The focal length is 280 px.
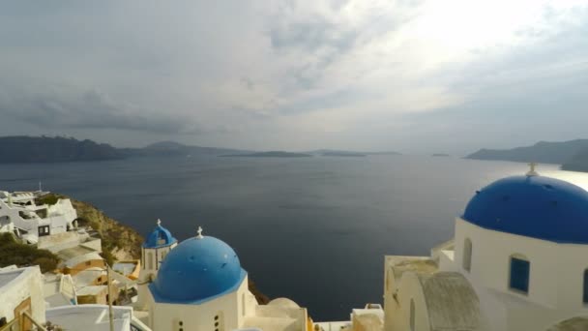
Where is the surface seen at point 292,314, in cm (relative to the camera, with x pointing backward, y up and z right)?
(-1319, -697, -7)

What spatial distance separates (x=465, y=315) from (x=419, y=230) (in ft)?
151

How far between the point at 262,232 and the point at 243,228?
4.01 meters

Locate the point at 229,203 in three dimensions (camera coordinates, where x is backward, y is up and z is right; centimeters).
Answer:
(-7462, -1014, -1708)

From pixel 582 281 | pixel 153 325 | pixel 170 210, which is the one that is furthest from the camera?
pixel 170 210

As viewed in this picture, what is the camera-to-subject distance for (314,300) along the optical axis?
99.9ft

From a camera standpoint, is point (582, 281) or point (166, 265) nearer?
point (582, 281)

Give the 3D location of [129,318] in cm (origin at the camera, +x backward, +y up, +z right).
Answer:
(-927, -506, -544)

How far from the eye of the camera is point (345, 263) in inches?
1527

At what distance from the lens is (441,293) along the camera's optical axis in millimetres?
8648

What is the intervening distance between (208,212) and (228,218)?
751cm

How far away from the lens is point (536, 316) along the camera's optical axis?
7680 mm

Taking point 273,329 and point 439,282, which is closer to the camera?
point 439,282

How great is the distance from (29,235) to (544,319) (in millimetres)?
38444

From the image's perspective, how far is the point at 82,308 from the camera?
9.86 metres

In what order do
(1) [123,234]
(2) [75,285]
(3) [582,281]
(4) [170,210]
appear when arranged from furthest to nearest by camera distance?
(4) [170,210]
(1) [123,234]
(2) [75,285]
(3) [582,281]

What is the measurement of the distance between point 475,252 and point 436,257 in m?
4.55

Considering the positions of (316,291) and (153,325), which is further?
(316,291)

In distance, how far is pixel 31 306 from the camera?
22.1ft

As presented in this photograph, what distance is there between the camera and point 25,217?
101ft

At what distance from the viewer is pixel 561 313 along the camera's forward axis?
7.61 meters

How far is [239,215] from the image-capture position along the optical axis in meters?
62.7

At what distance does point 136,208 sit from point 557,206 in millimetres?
75996
